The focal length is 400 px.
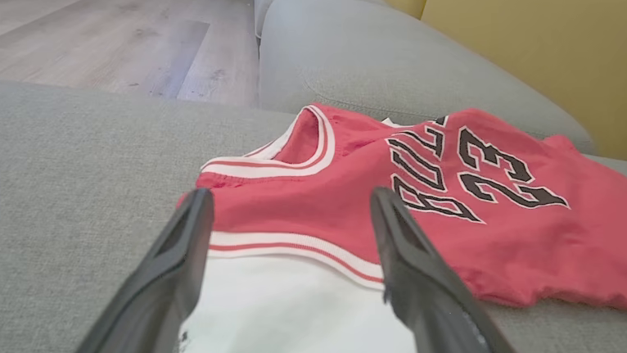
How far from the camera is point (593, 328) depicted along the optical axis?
0.226m

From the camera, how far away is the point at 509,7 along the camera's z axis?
1080 mm

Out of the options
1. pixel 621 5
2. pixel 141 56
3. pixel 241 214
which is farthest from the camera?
pixel 141 56

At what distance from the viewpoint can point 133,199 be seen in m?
0.234

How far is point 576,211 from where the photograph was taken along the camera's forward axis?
0.316 metres

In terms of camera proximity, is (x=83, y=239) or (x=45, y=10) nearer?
(x=83, y=239)

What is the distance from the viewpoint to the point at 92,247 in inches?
7.74

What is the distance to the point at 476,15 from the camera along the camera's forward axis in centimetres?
122.5

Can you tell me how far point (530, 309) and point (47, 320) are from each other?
0.792 feet

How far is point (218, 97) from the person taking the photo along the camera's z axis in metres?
1.339

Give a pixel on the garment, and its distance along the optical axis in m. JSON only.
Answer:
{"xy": [501, 215], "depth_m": 0.295}

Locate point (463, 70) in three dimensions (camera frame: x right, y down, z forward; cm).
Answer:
(29.0, -20.6, 78.6)

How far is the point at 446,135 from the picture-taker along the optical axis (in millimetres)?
341

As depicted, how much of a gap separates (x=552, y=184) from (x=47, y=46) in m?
1.687

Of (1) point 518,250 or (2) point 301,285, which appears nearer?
(2) point 301,285

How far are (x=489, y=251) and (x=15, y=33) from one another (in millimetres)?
1866

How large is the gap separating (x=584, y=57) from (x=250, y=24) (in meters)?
1.909

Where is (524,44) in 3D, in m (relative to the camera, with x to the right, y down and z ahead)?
(0.521, -0.327, 1.005)
